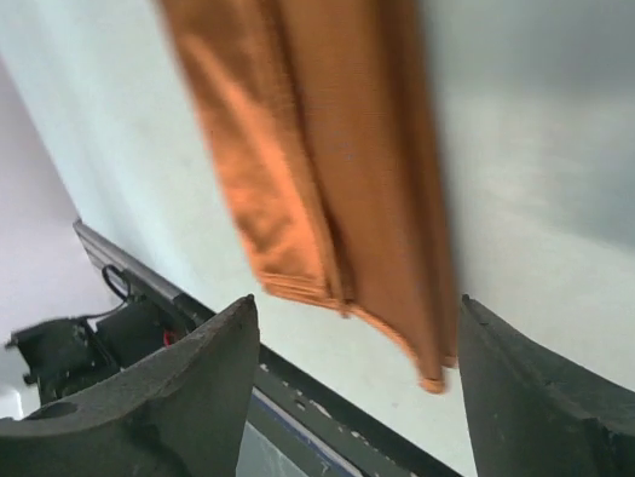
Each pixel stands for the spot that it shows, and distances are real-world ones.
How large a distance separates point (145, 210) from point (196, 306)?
0.342ft

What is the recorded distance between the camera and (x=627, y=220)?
131 mm

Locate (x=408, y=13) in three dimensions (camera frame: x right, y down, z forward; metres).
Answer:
(0.027, -0.066, 0.153)

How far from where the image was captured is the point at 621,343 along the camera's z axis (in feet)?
0.489

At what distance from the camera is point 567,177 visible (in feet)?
0.456

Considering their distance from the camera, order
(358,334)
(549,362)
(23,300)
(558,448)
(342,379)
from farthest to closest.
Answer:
1. (23,300)
2. (342,379)
3. (358,334)
4. (549,362)
5. (558,448)

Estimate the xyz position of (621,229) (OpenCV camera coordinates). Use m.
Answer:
(0.082, -0.002, 0.133)

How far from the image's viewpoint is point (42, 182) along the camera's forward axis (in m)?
0.796

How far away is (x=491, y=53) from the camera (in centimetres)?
14.1

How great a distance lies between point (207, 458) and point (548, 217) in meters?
0.113

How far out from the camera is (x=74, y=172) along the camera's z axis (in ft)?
2.110

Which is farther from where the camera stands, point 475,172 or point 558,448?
point 475,172

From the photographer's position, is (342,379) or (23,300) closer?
(342,379)

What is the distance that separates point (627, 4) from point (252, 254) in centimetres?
22.7

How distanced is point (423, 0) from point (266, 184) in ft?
0.435

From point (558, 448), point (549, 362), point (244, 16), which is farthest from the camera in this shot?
point (244, 16)

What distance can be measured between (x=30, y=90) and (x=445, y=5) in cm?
59.6

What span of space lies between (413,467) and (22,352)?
40.5cm

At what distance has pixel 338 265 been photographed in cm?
24.5

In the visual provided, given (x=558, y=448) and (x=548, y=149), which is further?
(x=548, y=149)

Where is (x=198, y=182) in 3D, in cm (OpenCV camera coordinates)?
(-7.7, -3.7, 35.1)

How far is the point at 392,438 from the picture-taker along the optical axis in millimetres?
306

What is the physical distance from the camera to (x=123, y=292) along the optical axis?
26.23 inches
